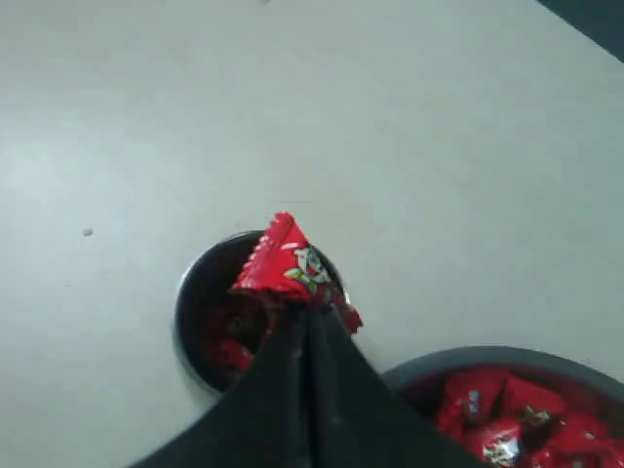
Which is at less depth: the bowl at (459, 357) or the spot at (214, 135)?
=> the bowl at (459, 357)
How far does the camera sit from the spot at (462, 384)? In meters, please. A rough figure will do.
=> approximately 0.22 m
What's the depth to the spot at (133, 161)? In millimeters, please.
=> approximately 285 mm
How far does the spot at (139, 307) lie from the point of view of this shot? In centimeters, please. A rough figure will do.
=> approximately 25 cm
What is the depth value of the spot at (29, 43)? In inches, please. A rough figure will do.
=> approximately 12 in
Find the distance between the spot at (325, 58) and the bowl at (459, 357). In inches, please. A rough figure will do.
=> approximately 9 in
